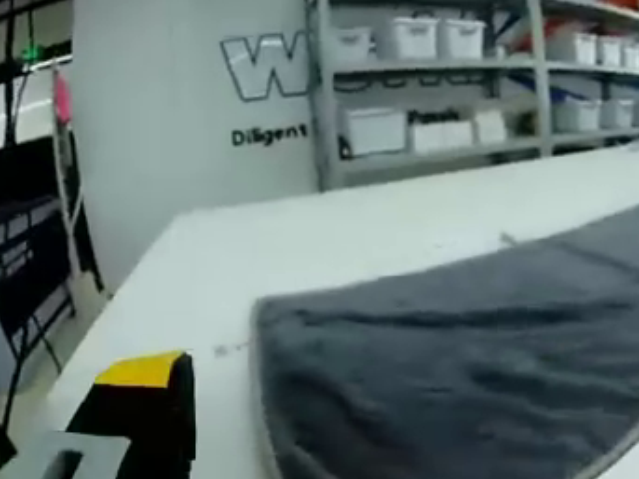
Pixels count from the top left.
| farther target (the surface at (244,220), the grey towel at (502,345)) | the surface at (244,220) |
| the surface at (375,211) observed depth | 0.81 meters |
| further back: the white counter at (427,233) or the surface at (617,84) | the surface at (617,84) |
| nearer of the surface at (524,153) and the surface at (207,69) | the surface at (207,69) |
| camera depth of the surface at (466,366) | 0.26 meters |
| direct distance the surface at (375,211)–the grey towel at (502,345) | 0.55 meters |
| the surface at (578,287) z-depth | 0.33 meters |
| est. distance the surface at (207,69) to the white counter at (427,233) | 2.34 meters |
